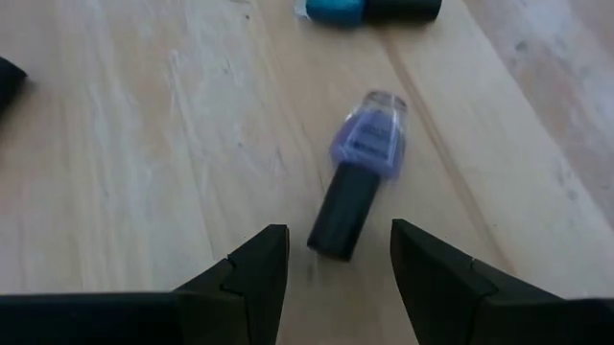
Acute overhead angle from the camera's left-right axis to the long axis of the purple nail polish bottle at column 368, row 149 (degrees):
62°
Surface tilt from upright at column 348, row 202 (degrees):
73°
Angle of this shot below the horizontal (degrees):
70°
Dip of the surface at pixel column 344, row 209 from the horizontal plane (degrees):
16°
